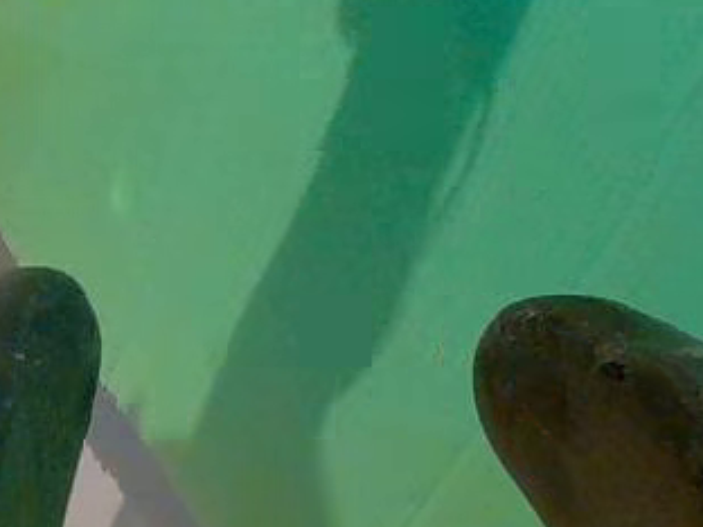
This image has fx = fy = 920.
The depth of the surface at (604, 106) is 0.197 m.
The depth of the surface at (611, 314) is 0.091 m.
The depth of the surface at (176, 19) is 0.286 m.
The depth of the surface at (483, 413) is 0.108 m.
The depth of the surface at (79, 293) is 0.095 m.
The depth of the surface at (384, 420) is 0.249 m.
